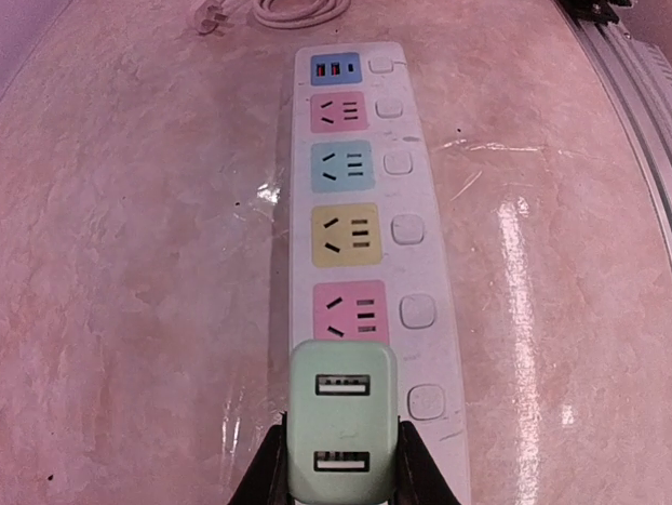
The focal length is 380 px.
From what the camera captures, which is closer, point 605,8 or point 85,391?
point 85,391

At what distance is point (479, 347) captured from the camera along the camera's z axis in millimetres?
191

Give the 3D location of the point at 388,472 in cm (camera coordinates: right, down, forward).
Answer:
(1.2, 4.9, 7.5)

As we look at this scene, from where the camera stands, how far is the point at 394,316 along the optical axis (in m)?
0.171

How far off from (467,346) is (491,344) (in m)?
0.014

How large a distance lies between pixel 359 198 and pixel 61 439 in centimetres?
24.5

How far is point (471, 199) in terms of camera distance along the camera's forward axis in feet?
0.739

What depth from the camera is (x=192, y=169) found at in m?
0.254

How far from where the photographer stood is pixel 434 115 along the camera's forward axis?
25.4cm

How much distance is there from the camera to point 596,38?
0.289 meters

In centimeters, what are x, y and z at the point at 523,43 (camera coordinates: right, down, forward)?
(17.2, -19.0, 28.5)

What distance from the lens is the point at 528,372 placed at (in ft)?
0.598

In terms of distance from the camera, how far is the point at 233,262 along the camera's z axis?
8.75 inches

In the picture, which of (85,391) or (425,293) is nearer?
(425,293)

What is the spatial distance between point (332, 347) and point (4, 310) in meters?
0.301

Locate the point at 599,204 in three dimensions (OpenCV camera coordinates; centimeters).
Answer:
(17.9, -3.2, 21.6)

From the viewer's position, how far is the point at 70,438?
18.4 centimetres

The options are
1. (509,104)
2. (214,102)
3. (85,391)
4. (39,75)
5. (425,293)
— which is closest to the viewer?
(425,293)

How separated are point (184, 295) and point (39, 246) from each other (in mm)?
153

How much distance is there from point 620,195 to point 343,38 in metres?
0.258

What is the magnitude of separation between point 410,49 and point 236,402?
0.293 m

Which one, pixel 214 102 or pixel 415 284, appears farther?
pixel 214 102

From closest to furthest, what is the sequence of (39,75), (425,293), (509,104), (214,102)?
(425,293) < (509,104) < (214,102) < (39,75)
